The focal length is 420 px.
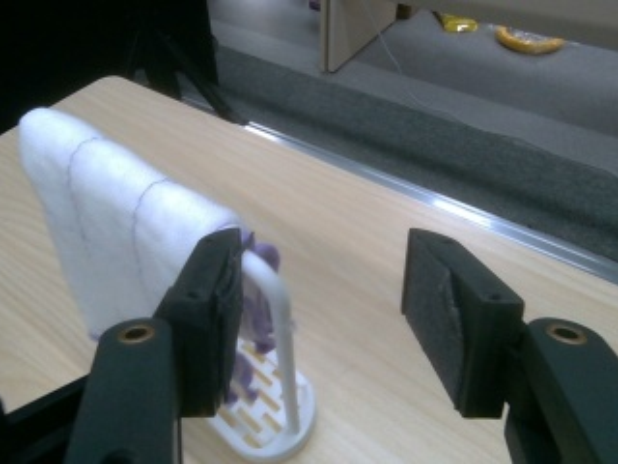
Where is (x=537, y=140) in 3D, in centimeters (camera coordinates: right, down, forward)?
(76.8, -30.9, 145.3)

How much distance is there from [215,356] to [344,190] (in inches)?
14.68

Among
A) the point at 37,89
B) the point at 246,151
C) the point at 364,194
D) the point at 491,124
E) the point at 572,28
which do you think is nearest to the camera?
the point at 364,194

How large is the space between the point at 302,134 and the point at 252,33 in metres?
0.814

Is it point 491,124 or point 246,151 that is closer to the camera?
point 246,151

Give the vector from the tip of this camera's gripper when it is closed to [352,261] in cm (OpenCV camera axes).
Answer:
(3.6, 2.0, 26.6)

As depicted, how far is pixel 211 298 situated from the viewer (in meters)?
0.074

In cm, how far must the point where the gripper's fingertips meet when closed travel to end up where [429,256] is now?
3.1

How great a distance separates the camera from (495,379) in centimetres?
7.7

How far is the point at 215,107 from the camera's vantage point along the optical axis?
148.6 cm

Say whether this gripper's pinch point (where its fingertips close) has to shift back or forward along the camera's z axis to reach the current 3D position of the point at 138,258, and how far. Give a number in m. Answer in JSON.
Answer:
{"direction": "forward", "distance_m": 0.053}

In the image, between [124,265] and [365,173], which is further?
[365,173]

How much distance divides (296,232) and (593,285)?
0.838 feet

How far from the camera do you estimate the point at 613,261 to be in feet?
3.720

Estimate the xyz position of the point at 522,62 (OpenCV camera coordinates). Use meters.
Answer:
(0.877, -0.698, 1.774)

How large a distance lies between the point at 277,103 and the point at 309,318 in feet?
4.589

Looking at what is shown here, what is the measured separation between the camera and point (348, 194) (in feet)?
1.420

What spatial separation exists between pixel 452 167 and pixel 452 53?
739 mm

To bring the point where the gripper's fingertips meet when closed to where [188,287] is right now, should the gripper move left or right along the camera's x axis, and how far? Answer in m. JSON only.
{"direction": "left", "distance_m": 0.024}

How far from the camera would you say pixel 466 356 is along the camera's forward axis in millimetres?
77

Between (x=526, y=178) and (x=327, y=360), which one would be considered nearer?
(x=327, y=360)

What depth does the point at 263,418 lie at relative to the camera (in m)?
0.280

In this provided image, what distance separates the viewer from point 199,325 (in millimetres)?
71

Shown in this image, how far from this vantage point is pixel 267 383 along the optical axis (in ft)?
0.969

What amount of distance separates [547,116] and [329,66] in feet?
2.720

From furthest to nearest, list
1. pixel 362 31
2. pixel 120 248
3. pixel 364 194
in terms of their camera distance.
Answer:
pixel 362 31
pixel 364 194
pixel 120 248

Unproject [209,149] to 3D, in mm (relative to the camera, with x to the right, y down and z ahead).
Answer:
(-116, -95, 482)
